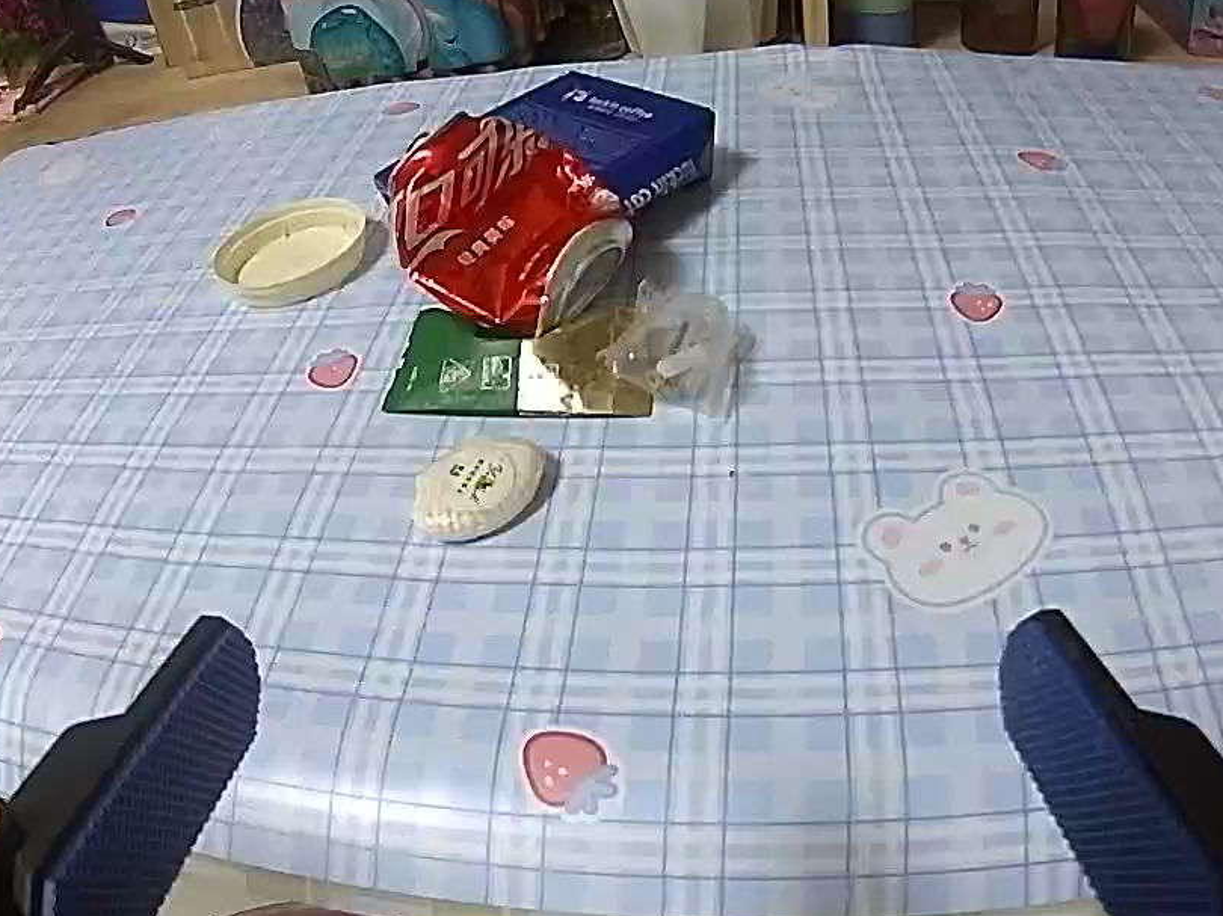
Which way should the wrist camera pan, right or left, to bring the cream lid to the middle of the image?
Left.

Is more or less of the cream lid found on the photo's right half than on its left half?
Less.

